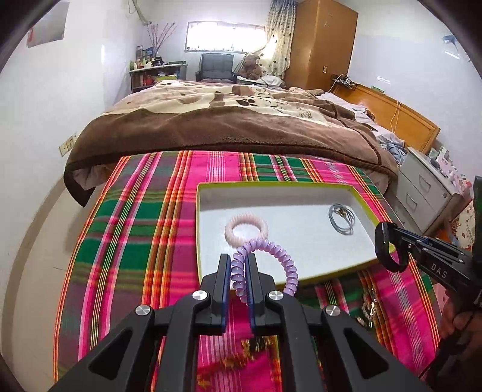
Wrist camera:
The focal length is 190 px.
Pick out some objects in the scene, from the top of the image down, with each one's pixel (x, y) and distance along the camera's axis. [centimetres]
- black office chair: [214, 67]; 200.5 cm
- brown teddy bear: [250, 70]; 204.3 cm
- brown blanket: [168, 115]; 64.4 cm
- white tray: [295, 214]; 27.4 cm

